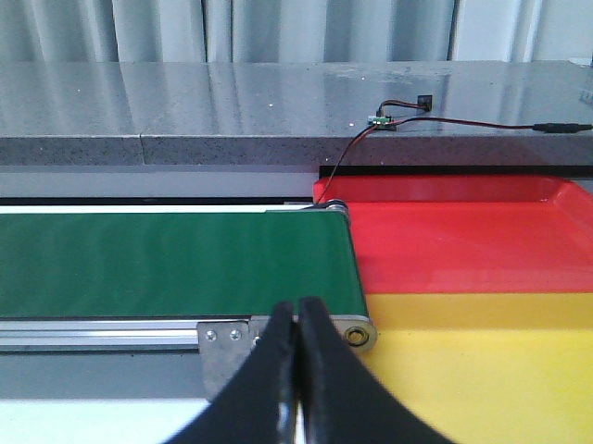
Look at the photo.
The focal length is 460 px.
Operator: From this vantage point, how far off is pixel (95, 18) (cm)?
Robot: Roughly 111.1cm.
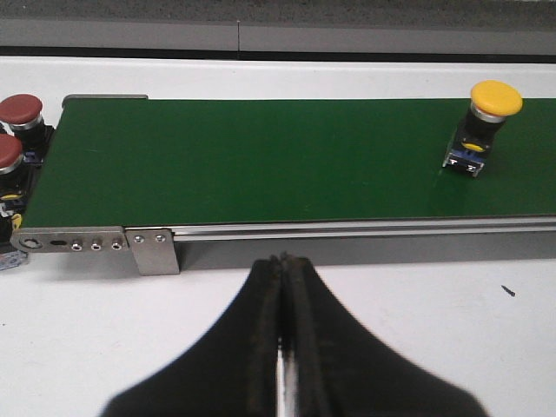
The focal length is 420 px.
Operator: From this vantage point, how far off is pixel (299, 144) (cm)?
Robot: Roughly 38.6cm.
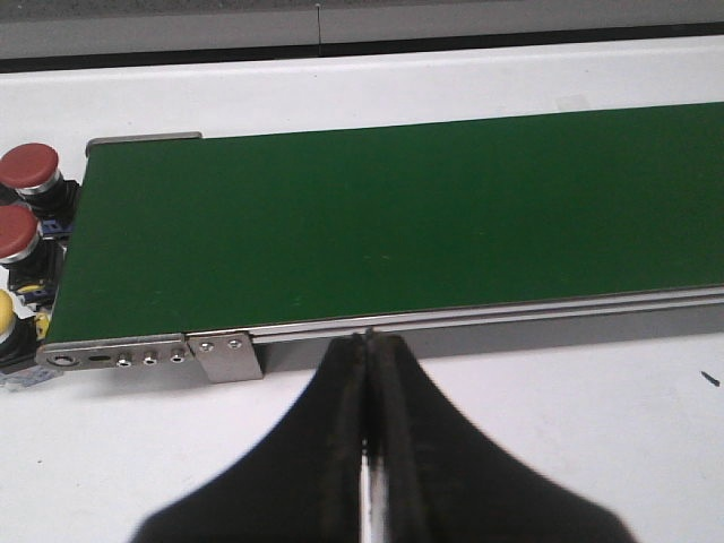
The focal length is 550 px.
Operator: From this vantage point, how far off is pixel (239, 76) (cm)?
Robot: Roughly 52.4cm.
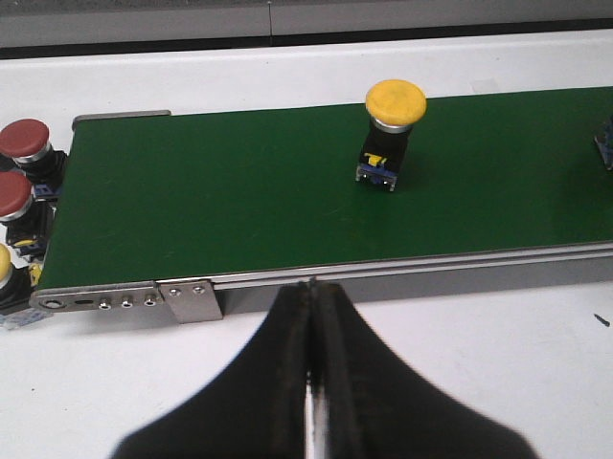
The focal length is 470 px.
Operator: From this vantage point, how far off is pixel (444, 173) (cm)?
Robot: Roughly 35.4cm.
